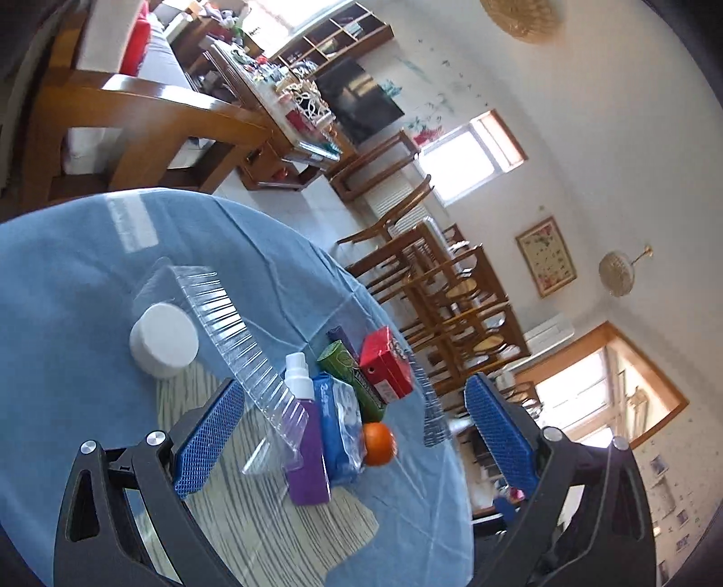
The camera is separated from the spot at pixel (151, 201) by 15.3 cm.
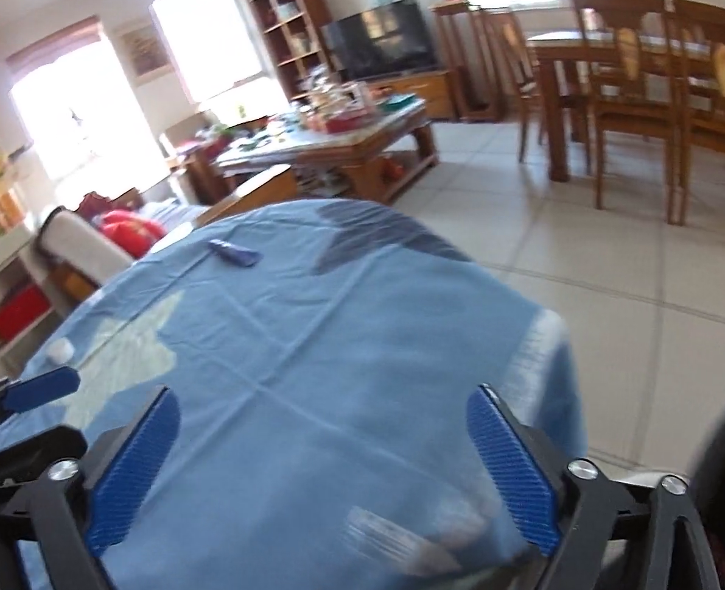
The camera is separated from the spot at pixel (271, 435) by 23.0 cm.
